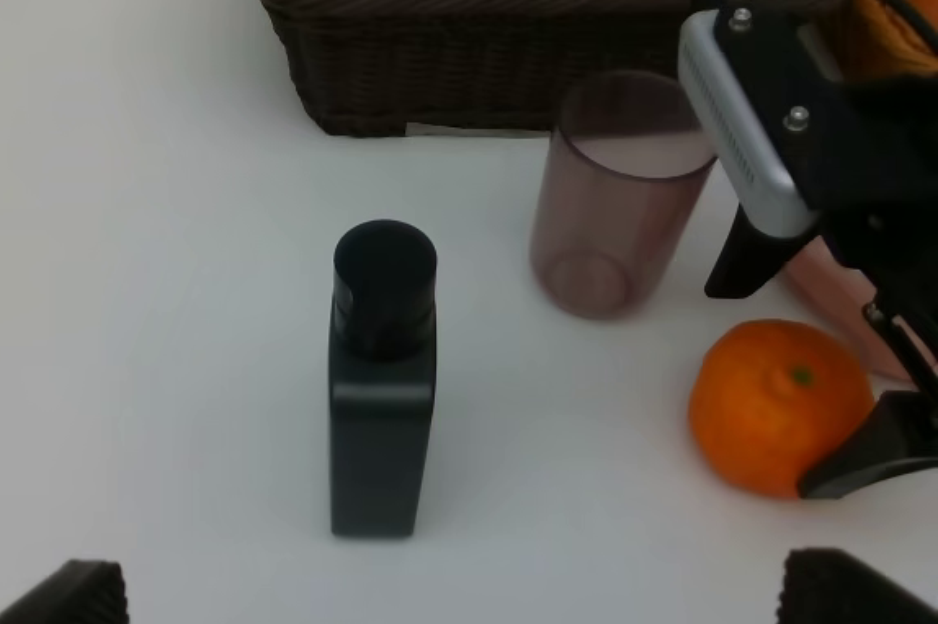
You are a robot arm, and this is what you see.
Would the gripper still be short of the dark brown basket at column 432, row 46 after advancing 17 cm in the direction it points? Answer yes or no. yes
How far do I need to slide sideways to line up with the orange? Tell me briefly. Roughly 13.5 cm to the right for the orange.
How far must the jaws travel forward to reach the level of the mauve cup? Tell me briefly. 27.8 cm or so.
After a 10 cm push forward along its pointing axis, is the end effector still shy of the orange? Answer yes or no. yes
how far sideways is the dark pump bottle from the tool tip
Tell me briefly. 1.4 cm to the left, more or less.
